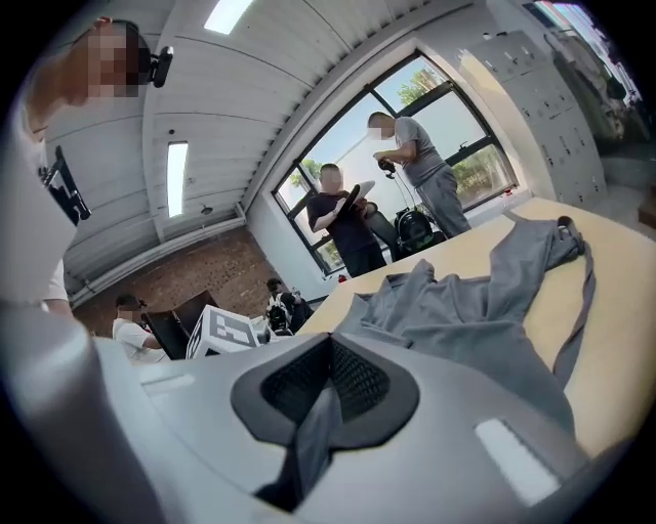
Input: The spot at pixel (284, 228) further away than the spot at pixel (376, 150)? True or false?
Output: true
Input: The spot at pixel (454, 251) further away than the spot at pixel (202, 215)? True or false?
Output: false
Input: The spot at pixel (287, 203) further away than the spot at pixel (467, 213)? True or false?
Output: true
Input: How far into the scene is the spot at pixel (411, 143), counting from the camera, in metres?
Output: 0.89 m
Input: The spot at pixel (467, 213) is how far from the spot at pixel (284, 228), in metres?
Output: 2.95 m
